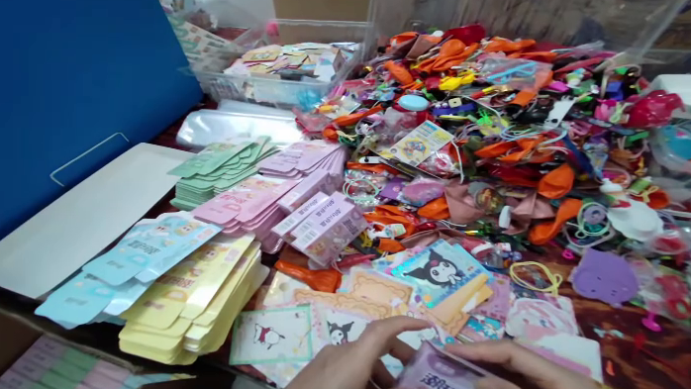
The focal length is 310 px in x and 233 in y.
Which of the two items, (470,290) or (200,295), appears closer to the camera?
(200,295)

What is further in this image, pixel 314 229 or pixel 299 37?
pixel 299 37

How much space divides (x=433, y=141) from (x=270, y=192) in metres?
0.262

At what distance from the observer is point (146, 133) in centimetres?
55.2

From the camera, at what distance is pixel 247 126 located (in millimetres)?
580

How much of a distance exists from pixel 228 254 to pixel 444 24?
731 millimetres

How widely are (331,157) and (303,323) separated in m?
0.297

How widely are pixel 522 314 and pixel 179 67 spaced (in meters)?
0.760

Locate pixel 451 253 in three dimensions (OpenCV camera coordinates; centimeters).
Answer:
(12.5, 9.2, 41.5)

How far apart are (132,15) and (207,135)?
282 millimetres

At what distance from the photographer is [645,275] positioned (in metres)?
0.438

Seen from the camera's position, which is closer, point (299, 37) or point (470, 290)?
point (470, 290)

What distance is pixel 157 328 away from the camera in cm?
29.4

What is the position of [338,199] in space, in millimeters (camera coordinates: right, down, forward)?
(-12, 5, 397)

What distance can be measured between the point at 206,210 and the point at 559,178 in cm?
45.1

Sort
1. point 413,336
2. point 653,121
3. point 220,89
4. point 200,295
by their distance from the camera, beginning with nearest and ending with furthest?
point 200,295 < point 413,336 < point 653,121 < point 220,89

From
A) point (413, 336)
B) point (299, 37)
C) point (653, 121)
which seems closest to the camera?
point (413, 336)

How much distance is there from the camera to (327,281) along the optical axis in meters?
0.400

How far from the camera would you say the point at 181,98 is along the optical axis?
2.005 feet

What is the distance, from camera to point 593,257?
45.0cm

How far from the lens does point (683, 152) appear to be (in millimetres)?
465

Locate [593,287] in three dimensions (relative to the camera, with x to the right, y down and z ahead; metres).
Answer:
(0.286, 0.140, 0.428)

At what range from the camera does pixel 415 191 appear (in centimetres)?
46.5
